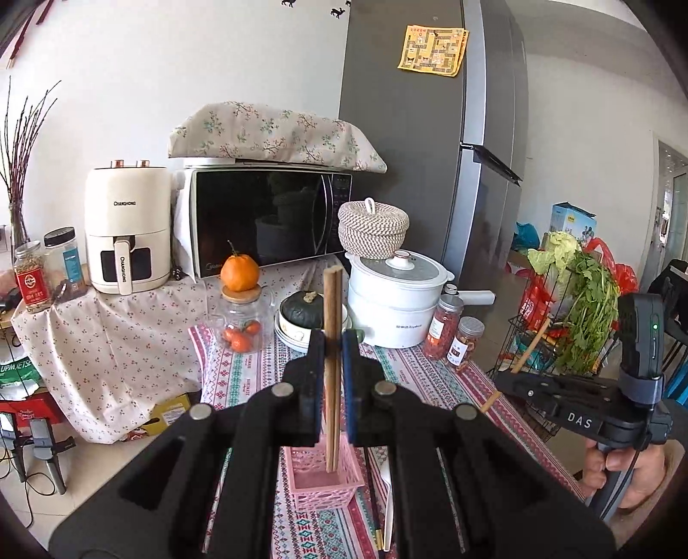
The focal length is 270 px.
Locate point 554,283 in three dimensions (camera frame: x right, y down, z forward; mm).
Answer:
(492, 27, 432)

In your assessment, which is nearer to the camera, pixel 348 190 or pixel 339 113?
pixel 348 190

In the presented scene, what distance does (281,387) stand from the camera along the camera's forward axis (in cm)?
8.1

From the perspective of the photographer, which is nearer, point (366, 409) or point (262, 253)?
point (366, 409)

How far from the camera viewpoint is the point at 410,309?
521 mm

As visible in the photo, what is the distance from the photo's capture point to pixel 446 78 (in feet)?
1.918

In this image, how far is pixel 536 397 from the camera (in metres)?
0.138

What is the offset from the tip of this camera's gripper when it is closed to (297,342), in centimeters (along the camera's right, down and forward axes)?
(-6.9, 11.0, 38.5)

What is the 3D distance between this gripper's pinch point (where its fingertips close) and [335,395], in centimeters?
3.5

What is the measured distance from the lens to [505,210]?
925mm

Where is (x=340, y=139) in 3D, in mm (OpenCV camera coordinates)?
(21, -342, 633)

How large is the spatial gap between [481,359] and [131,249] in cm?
135.0

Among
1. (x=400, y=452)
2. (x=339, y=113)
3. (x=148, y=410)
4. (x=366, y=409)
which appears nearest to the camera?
(x=400, y=452)

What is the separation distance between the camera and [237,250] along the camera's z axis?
0.584m

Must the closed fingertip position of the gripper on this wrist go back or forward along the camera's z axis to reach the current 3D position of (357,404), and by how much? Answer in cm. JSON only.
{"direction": "back", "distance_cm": 5.4}

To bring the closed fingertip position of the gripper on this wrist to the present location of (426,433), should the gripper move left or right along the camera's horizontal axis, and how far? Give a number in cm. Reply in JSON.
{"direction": "right", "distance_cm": 2.6}

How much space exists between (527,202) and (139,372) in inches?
127.73

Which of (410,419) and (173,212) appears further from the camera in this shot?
(173,212)

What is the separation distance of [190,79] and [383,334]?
0.927 m

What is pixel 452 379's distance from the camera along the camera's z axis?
491mm

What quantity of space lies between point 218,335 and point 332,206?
44.2 centimetres

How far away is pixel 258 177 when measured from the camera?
1.812ft

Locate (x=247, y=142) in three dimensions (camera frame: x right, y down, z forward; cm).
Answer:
(-17.5, -26.4, 48.0)

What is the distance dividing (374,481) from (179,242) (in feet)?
2.064

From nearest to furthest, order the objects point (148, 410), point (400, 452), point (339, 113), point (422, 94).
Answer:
point (400, 452), point (148, 410), point (422, 94), point (339, 113)

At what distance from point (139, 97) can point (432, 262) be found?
3.180 feet

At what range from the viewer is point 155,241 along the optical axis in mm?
500
